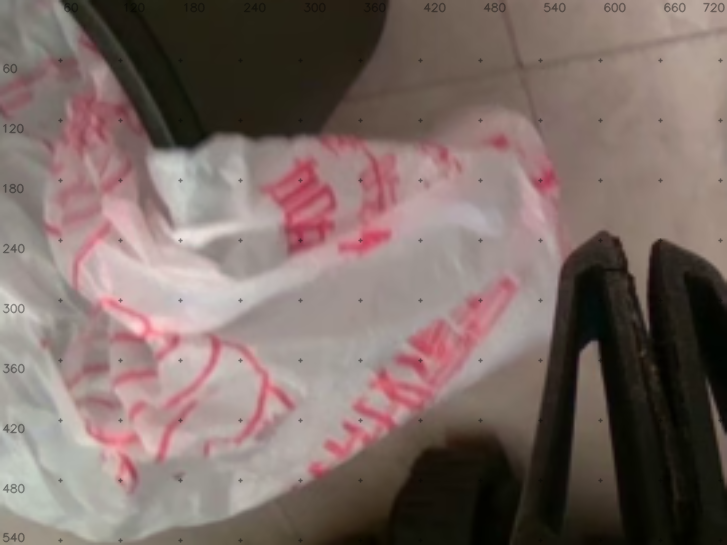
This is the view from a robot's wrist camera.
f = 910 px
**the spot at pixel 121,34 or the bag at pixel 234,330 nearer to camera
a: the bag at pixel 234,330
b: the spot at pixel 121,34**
b

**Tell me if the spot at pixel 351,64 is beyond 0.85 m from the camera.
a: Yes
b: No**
b

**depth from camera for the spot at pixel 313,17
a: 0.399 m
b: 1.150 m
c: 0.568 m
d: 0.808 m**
a

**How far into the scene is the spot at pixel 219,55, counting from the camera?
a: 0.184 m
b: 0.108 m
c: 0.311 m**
c

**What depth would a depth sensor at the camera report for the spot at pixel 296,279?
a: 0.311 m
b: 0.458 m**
a

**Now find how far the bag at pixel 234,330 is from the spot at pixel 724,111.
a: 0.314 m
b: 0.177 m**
a

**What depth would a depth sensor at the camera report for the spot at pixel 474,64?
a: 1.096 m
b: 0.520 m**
b

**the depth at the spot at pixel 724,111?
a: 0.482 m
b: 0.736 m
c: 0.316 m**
a

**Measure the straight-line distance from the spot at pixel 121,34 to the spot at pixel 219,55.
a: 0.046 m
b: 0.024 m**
a

